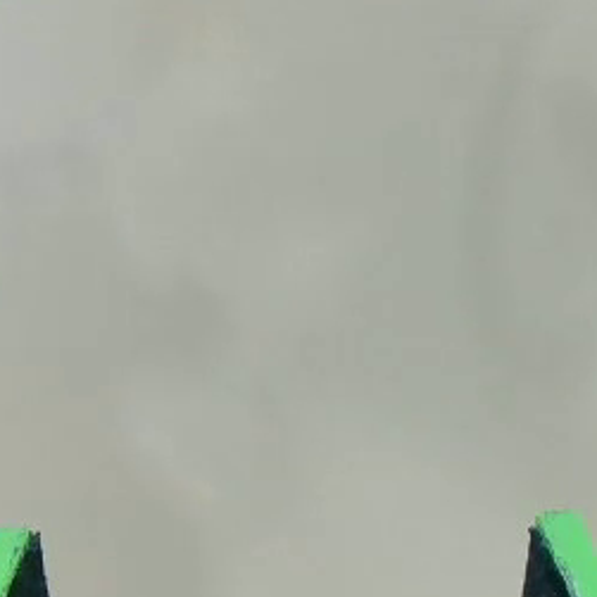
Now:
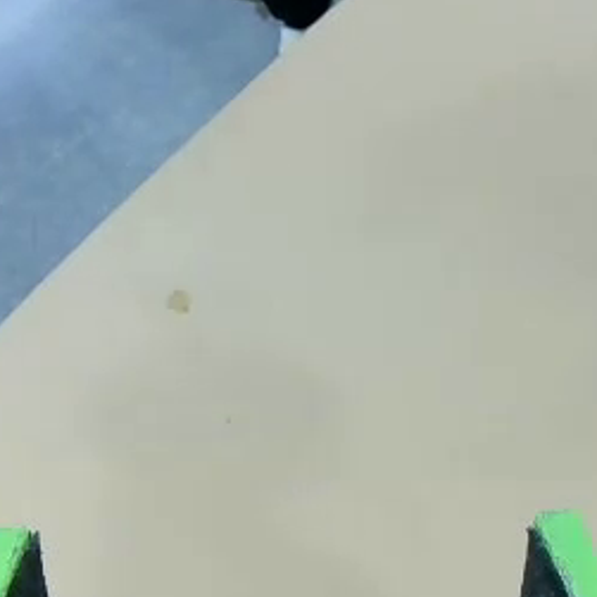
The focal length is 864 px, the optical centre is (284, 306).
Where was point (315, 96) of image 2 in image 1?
[76, 2]
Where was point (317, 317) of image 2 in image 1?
[39, 268]
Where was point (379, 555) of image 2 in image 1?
[86, 559]
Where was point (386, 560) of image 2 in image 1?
[94, 565]
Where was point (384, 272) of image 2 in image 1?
[123, 221]
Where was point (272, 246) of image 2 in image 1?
out of view
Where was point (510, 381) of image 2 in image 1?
[256, 370]
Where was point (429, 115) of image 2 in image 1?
[204, 38]
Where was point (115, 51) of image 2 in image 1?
out of view
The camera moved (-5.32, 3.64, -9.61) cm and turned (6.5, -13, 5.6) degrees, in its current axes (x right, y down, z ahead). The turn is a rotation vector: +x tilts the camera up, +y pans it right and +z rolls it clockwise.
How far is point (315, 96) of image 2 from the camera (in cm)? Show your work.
Match in image 1: (76, 2)
Lens distortion: too large to triangulate
Depth ≈ 68.7 cm
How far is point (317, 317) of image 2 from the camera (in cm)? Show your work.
Match in image 1: (39, 268)
Lens distortion: too large to triangulate
Depth ≈ 62.5 cm
